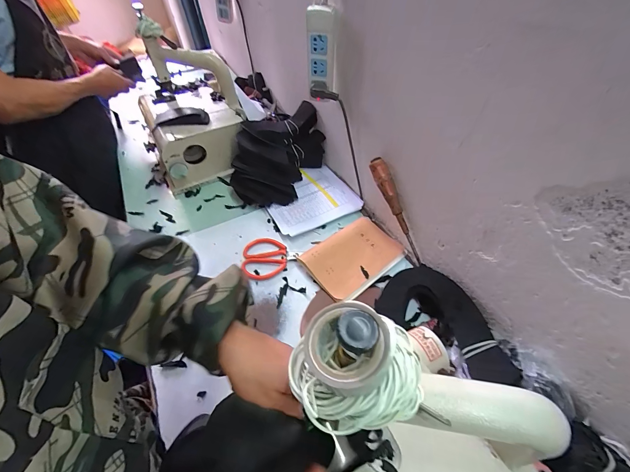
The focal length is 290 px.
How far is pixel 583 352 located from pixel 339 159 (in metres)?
0.637

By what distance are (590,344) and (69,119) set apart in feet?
3.902

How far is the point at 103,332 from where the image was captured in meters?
0.295

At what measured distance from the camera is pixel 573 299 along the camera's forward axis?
1.165 ft

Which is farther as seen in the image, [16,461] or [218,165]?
[218,165]

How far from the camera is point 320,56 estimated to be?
22.94 inches

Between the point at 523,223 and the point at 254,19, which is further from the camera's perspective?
the point at 254,19

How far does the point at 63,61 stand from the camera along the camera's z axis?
73.3cm

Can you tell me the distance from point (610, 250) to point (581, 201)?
0.188ft

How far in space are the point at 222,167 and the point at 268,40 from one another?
1.433 ft

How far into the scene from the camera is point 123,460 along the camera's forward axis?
10.67 inches

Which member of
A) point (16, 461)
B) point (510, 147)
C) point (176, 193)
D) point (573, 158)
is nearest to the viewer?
point (16, 461)

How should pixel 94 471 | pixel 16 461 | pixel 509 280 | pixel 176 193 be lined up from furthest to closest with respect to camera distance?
pixel 176 193
pixel 509 280
pixel 94 471
pixel 16 461

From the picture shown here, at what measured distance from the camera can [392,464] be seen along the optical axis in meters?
0.297

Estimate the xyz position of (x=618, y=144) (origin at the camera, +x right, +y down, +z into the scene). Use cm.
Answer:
(27.2, -8.2, 26.3)

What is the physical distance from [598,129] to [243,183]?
2.103ft

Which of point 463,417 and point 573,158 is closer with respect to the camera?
point 463,417

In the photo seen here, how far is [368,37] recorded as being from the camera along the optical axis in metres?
0.542

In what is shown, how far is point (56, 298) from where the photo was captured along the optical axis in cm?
28.8

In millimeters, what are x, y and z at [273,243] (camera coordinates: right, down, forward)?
(-94, 17, 667)

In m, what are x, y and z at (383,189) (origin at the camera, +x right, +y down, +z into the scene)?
(0.136, -0.093, 0.582)

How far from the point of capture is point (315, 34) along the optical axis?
21.78 inches

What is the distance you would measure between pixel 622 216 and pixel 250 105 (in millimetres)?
930
